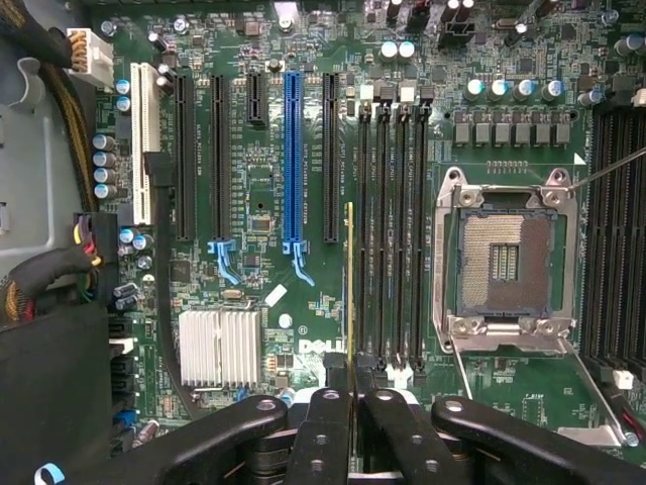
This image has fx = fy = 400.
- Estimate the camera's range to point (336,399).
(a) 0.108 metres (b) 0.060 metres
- a
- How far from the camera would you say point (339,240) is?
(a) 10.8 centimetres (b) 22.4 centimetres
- b
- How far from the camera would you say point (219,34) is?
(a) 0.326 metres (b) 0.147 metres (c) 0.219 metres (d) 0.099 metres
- c
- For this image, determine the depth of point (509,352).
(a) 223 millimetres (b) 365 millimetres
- a
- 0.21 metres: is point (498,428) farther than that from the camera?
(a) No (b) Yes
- a
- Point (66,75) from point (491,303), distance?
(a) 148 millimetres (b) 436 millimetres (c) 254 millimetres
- c
